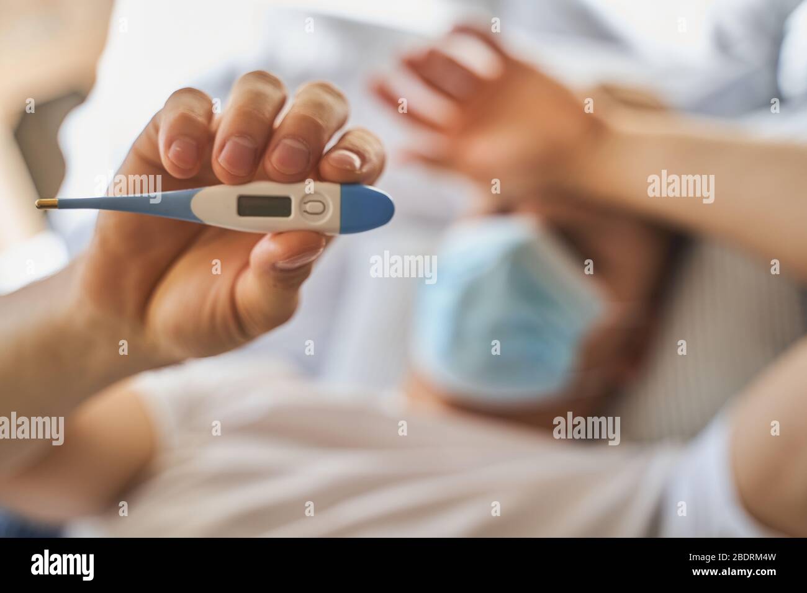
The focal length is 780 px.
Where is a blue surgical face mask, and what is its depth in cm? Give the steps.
Position in the image: (503, 313)
Edge pixels: (467, 399), (540, 226)
Apparent size = √((540 - 467)² + (399 - 226)²) = 188 px
Actual size ≈ 13.0 cm
Distance from the camera = focal length · actual size / apparent size = 780 · 13.0 / 188 = 53.9 cm
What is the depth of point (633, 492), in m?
0.460
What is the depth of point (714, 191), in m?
0.405
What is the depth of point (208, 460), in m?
0.460
